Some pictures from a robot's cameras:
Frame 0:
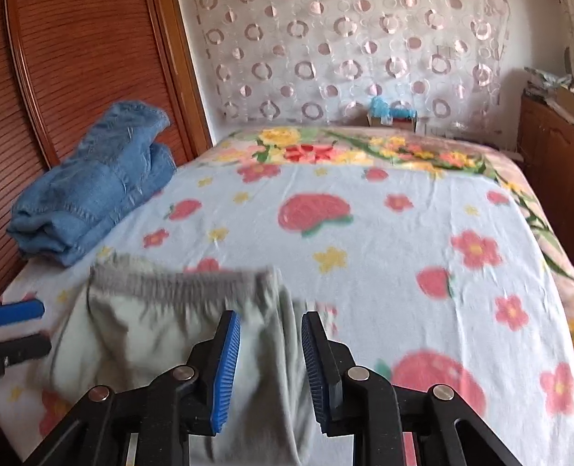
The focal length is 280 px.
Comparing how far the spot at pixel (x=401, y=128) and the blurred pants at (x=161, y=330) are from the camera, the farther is the spot at pixel (x=401, y=128).
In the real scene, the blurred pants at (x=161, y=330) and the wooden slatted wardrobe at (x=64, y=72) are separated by 38.9 inches, point to point.
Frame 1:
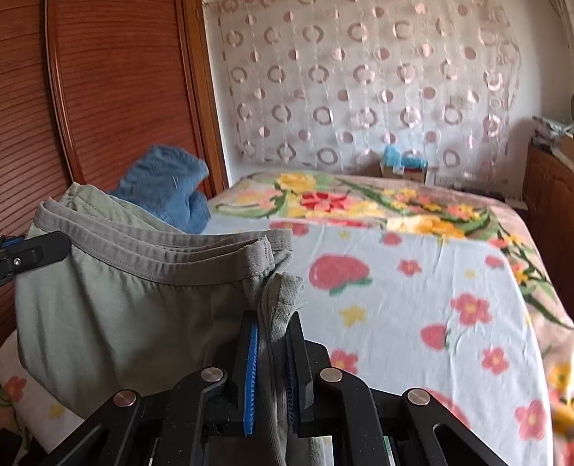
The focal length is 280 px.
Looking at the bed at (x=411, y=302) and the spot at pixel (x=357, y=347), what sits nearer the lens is the spot at pixel (x=357, y=347).
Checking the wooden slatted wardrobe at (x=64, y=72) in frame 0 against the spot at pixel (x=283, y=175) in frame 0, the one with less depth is the spot at pixel (x=283, y=175) in frame 0.
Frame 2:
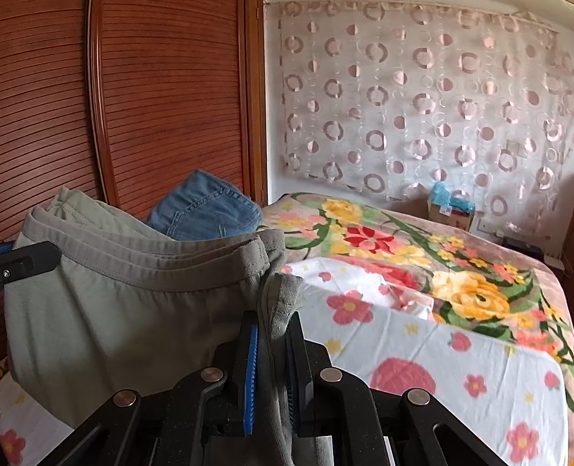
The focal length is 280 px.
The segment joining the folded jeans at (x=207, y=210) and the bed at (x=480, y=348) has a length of 15.9 inches.
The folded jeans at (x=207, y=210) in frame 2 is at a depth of 14.6 inches.
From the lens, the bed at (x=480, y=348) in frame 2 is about 11.0 inches away.
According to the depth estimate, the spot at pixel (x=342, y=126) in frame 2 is 76.9 inches from the camera.
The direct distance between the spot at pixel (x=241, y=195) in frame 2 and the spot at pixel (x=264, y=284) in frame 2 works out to 11.2 inches.
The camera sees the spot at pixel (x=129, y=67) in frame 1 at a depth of 33.4 inches.
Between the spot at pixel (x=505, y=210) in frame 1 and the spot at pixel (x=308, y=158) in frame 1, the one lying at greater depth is the spot at pixel (x=308, y=158) in frame 1.
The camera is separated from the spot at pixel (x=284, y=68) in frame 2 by 77.5 inches.
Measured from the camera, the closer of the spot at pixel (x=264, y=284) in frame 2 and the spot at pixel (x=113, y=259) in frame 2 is the spot at pixel (x=264, y=284) in frame 2.
